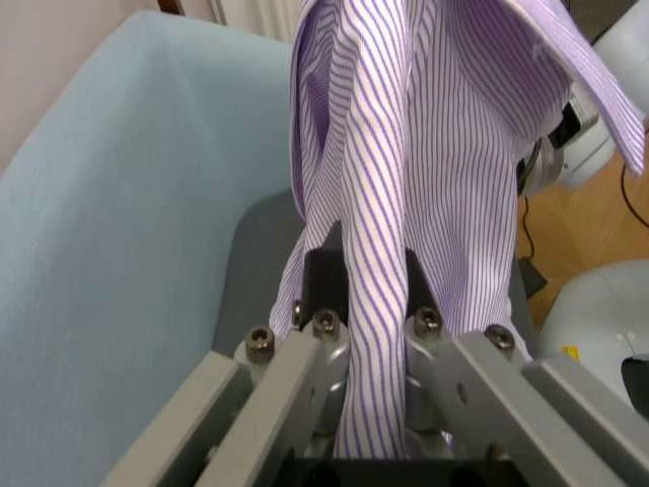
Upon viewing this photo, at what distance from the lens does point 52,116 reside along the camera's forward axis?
460 millimetres

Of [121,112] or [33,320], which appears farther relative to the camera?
[121,112]

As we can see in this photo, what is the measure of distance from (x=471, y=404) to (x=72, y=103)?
1.942ft

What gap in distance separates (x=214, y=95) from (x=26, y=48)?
28.4cm

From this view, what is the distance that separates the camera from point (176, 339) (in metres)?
0.583

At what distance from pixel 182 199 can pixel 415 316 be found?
0.604 meters

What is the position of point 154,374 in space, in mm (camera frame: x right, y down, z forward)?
(-263, 152, 517)

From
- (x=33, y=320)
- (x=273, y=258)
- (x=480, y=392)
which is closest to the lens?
(x=480, y=392)

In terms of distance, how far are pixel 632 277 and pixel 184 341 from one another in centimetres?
96.3

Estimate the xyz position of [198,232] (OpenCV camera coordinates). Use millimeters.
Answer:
(-250, -21, 668)

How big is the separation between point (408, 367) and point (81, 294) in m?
0.439

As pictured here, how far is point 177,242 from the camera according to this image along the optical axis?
0.604 meters

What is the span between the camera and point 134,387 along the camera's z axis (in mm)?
474

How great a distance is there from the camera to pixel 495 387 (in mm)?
70

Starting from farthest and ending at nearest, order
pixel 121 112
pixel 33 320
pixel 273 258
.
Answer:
1. pixel 273 258
2. pixel 121 112
3. pixel 33 320

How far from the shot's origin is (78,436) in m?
0.378

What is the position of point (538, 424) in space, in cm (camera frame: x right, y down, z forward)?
(4.1, 2.5, 6.2)

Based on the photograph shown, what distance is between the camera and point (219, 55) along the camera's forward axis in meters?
0.637

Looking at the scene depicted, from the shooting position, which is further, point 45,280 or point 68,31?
point 68,31

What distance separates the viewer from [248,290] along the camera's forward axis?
722 mm

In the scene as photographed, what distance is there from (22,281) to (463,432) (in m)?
0.437

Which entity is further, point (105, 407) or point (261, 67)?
point (261, 67)

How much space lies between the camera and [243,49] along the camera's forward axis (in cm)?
64.1
